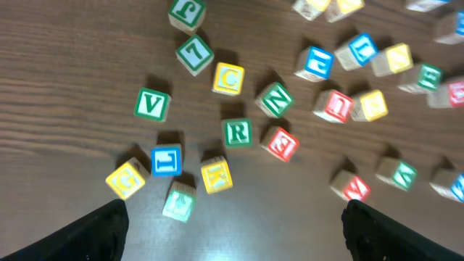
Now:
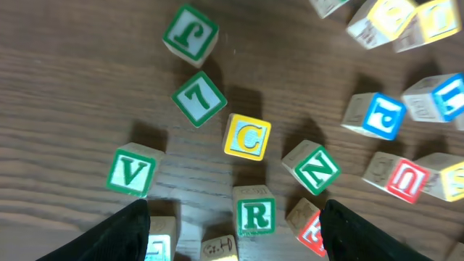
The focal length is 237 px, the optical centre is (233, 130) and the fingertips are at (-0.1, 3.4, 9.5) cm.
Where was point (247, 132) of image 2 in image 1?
[228, 74]
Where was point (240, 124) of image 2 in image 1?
[223, 69]
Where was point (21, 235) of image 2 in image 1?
[69, 161]
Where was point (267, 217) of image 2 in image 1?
[246, 133]
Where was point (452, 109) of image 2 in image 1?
[364, 58]
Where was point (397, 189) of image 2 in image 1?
[333, 112]
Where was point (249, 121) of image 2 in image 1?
[229, 67]
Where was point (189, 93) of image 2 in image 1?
[188, 49]
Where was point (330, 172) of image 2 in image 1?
[286, 101]
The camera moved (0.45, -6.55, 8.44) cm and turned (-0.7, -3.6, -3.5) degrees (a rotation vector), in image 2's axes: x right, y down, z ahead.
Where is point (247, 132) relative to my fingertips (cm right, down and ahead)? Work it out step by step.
Same point in image 1: (228, 74)
Lens distortion: small
Corrected for the turn = (228, 74) rotated by (0.7, 3.6, 3.5) degrees = (246, 71)
Disparity in y = 71 − 132 = -61 px
Pixels from centre = 71 − 130 = -59 px
Depth = (focal length × move down − pixels from centre × move ahead) ÷ disparity = (237 × (-6.55) − (-59) × 8.44) ÷ (-61) = (-1552.35 − (-497.96)) ÷ (-61) = -1054.39 ÷ (-61) = 17.3 cm
Right of the camera = (x − centre x) × depth ÷ focal length = (247 − 233) × 17.3 ÷ 237 = 1.0 cm
Down from the camera = (y − centre y) × depth ÷ focal length = (132 − 130) × 17.3 ÷ 237 = 0.1 cm
Offset = (right, down, depth) − fingertips = (1.0, 0.1, 17.3) − (-0.1, 3.4, 9.5) = (1.1, -3.3, 7.8) cm
Would closing now pinch that exact spot? no
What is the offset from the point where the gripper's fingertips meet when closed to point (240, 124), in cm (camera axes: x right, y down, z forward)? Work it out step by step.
Same point in image 1: (223, 69)
Lens distortion: small
Corrected for the turn = (223, 69) rotated by (0.7, 3.6, 3.5) degrees = (242, 66)
Disparity in y = 66 − 124 = -58 px
Pixels from centre = 66 − 130 = -64 px
Depth = (focal length × move down − pixels from centre × move ahead) ÷ disparity = (237 × (-6.55) − (-64) × 8.44) ÷ (-58) = (-1552.35 − (-540.16)) ÷ (-58) = -1012.19 ÷ (-58) = 17.5 cm
Right of the camera = (x − centre x) × depth ÷ focal length = (240 − 233) × 17.5 ÷ 237 = 0.5 cm
Down from the camera = (y − centre y) × depth ÷ focal length = (124 − 130) × 17.5 ÷ 237 = -0.4 cm
Offset = (right, down, depth) − fingertips = (0.5, -0.4, 17.5) − (-0.1, 3.4, 9.5) = (0.6, -3.8, 8.0) cm
Would closing now pinch that exact spot? no
